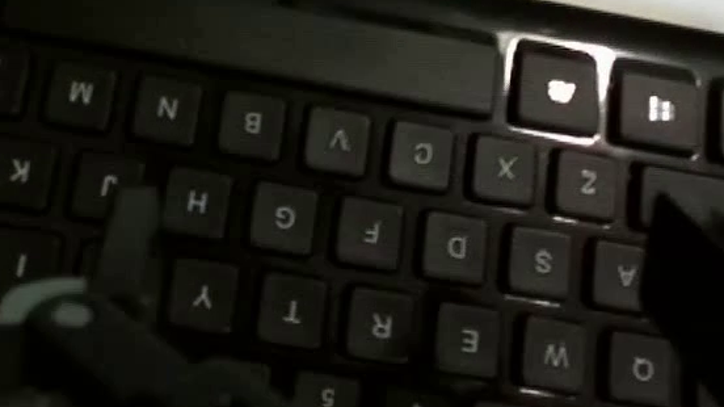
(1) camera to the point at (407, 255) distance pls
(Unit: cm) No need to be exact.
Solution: 21 centimetres
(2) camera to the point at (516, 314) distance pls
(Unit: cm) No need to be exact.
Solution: 22 centimetres
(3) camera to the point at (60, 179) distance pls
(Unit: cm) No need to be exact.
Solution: 20 centimetres
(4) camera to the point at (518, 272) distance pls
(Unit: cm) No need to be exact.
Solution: 21 centimetres
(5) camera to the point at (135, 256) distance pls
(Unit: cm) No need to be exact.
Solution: 13 centimetres
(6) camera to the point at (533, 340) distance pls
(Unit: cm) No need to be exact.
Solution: 21 centimetres
